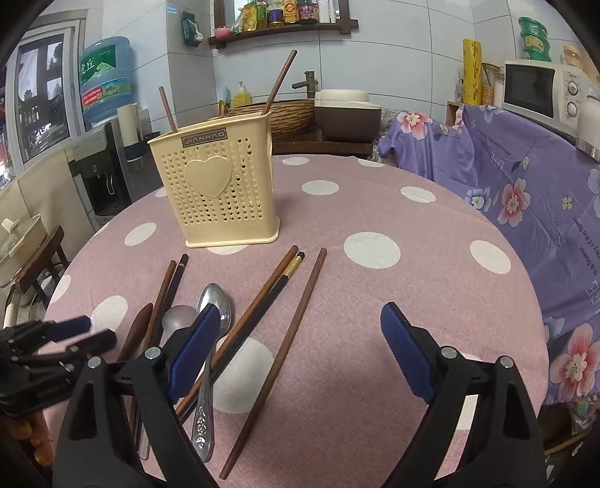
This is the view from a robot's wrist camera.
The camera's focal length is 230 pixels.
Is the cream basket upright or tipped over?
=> The cream basket is standing upright.
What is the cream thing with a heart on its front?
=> A plastic utensil basket
Need to know how much deeper the round table at <375, 210> is than the cream utensil holder at <217, 187>.
=> 10.0 cm.
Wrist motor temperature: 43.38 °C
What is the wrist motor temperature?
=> 43.38 °C
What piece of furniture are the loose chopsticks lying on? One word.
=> Table
I need to know which of the spot at <319, 142> and point <286, 412> is farther from the camera.
=> The spot at <319, 142>.
